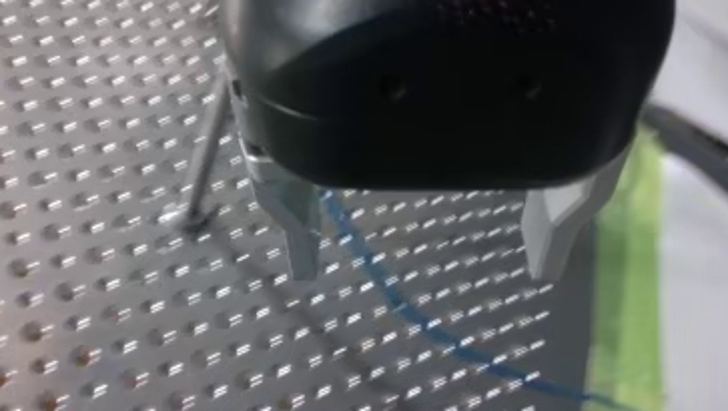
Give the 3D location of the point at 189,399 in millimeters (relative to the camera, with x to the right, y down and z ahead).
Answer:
(-69, 77, 241)

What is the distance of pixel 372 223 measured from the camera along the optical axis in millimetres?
330

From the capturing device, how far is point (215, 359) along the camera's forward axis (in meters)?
0.255

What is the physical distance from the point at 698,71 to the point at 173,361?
1.908 ft

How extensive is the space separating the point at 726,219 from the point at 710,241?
3.8 centimetres

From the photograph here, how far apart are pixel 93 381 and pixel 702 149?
51.2 cm

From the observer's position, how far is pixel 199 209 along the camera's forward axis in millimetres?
287

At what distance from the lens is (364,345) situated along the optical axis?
0.937 feet

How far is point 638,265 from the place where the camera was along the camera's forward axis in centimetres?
39.8

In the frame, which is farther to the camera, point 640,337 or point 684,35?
point 684,35

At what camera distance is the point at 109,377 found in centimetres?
23.5

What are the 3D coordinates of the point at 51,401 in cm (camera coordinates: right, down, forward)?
(-11.4, 7.2, 22.3)

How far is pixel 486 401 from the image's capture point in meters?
0.293

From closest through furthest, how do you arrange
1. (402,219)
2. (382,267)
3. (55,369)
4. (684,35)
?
(55,369) → (382,267) → (402,219) → (684,35)

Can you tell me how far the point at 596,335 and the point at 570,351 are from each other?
2.5 cm

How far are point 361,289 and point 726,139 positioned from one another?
16.69 inches

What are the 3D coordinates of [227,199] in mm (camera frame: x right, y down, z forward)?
(-67, -3, 303)

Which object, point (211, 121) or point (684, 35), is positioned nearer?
point (211, 121)

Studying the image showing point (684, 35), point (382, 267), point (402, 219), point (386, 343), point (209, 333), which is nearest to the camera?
point (209, 333)

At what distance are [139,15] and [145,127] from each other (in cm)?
8.2

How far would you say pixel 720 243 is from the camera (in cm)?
45.0

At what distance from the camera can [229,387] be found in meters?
0.250

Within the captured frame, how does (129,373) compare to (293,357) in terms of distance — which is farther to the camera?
(293,357)
